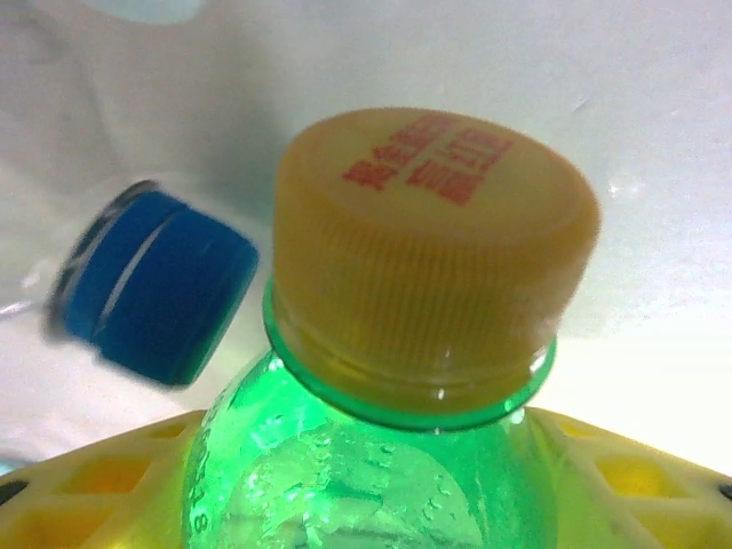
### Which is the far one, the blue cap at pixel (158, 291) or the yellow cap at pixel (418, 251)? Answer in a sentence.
It would be the blue cap.

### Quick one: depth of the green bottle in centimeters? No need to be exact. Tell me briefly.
Looks like 6 centimeters.

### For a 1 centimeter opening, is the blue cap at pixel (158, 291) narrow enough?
No.

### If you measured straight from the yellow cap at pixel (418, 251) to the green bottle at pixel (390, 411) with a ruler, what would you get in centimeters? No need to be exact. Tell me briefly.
Best guess: 2 centimeters.

